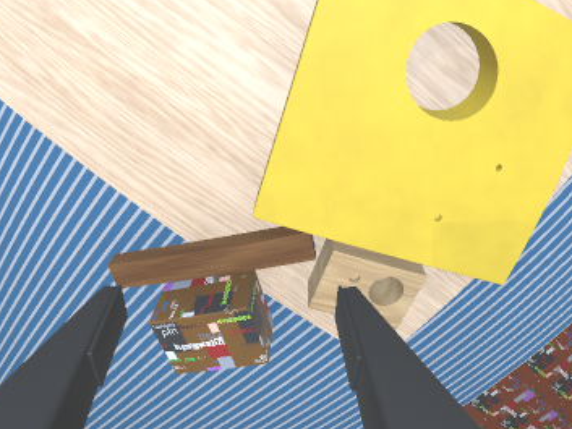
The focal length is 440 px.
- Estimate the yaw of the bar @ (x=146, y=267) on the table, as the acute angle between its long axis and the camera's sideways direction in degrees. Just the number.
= 13
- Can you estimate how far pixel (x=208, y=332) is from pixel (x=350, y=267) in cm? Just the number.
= 9
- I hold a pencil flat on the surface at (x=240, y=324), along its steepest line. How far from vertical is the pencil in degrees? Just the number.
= 89
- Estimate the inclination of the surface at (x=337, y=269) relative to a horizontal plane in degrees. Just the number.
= 1
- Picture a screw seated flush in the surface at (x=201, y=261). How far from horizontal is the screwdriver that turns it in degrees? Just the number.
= 89
